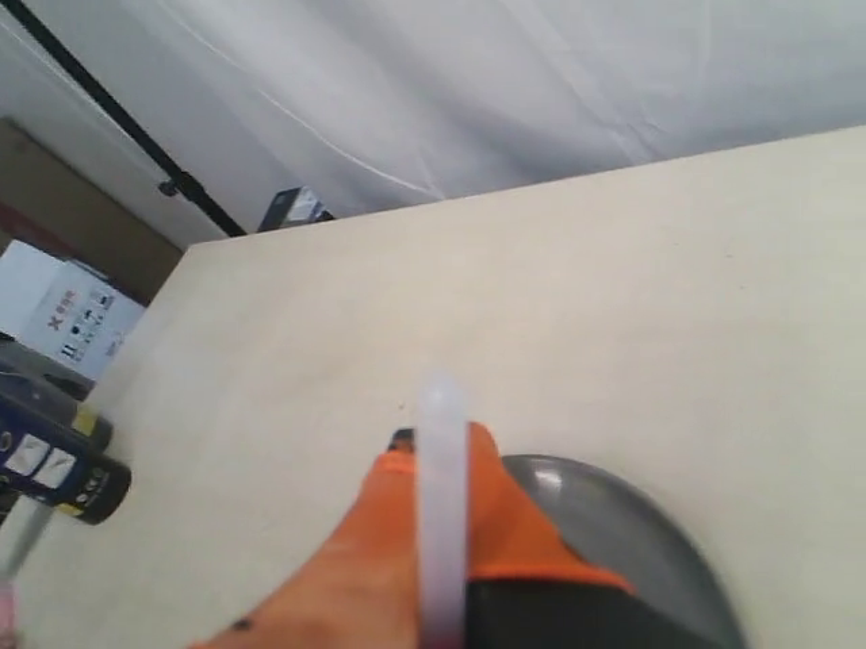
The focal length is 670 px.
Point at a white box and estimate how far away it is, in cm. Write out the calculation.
Location: (61, 311)
Opposite edges: (33, 348), (82, 266)
Size in pixels = sqrt((82 - 33)^2 + (348 - 266)^2) = 96 px
Physical size: about 20.5 cm
Distance = focal length * physical size / size in pixels = 670 * 20.5 / 96 = 143.1 cm
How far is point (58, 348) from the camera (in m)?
1.47
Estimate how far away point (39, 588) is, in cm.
65.0
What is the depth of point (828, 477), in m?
0.34
